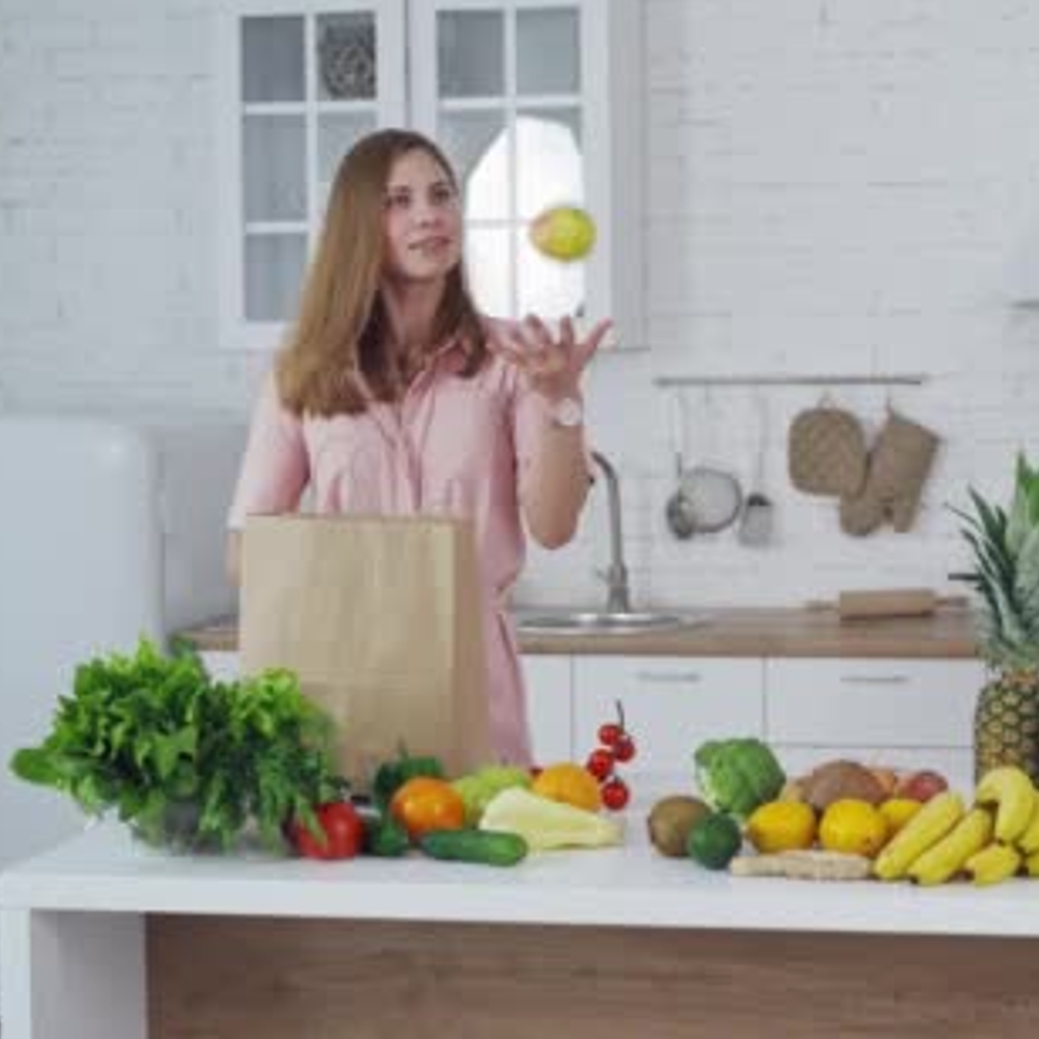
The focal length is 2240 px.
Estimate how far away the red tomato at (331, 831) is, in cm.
252.7
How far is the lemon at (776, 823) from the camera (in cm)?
247.9
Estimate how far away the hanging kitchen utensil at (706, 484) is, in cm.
544.9
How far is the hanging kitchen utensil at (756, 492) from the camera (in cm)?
545.3
